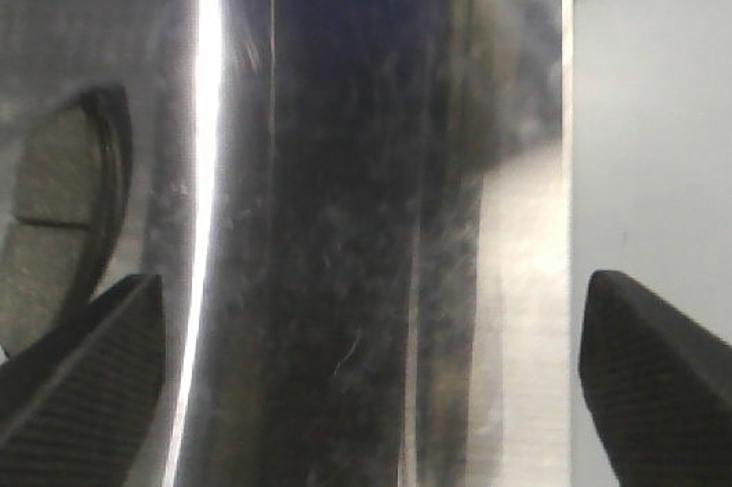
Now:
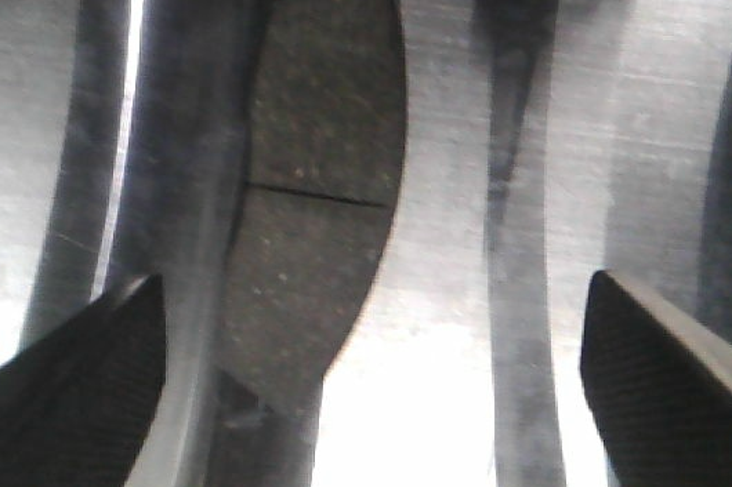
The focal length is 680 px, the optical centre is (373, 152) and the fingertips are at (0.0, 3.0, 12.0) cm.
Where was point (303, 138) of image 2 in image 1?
[41, 191]
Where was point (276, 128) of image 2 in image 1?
[28, 187]
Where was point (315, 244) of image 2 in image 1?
[44, 250]
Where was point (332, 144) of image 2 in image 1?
[56, 192]
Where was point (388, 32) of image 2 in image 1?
[87, 135]
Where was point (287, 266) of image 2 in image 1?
[28, 265]
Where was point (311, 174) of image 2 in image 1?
[45, 210]
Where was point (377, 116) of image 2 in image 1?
[80, 176]
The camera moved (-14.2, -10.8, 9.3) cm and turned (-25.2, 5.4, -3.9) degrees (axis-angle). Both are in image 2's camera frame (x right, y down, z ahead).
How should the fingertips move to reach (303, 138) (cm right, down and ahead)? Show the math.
In image 1: (41, 191)
Lens distortion: small
Without the rotation = (41, 191) rotated by (25.2, -5.4, 3.9) degrees = (-68, -158)
Shift in x = -68 - 303 = -371 px
Pixels from centre = -68 - 373 = -441 px
Depth = (focal length * move right - pixels from centre * move ahead) / shift = (680 * (-14.2) - (-441) * 9.3) / (-371) = (-9656 - (-4101.3)) / (-371) = -5554.7 / (-371) = 15.0 cm
Right of the camera = (x - centre x) * depth / focal length = (303 - 373) * 15.0 / 680 = -1.5 cm
Down from the camera = (y - centre y) * depth / focal length = (138 - 152) * 15.0 / 680 = -0.3 cm
Offset = (right, down, depth) - fingertips = (-1.5, -0.3, 15.0) - (0.0, 3.0, 12.0) = (-1.5, -3.3, 3.0) cm
Between the fingers? no
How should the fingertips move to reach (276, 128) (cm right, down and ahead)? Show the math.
In image 1: (28, 187)
Lens distortion: small
Without the rotation = (28, 187) rotated by (25.2, -5.4, 3.9) degrees = (-85, -165)
Shift in x = -85 - 276 = -361 px
Pixels from centre = -85 - 373 = -458 px
Depth = (focal length * move right - pixels from centre * move ahead) / shift = (680 * (-14.2) - (-458) * 9.3) / (-361) = (-9656 - (-4259.4)) / (-361) = -5396.6 / (-361) = 14.9 cm
Right of the camera = (x - centre x) * depth / focal length = (276 - 373) * 14.9 / 680 = -2.1 cm
Down from the camera = (y - centre y) * depth / focal length = (128 - 152) * 14.9 / 680 = -0.5 cm
Offset = (right, down, depth) - fingertips = (-2.1, -0.5, 14.9) - (0.0, 3.0, 12.0) = (-2.1, -3.5, 2.9) cm
Between the fingers? no
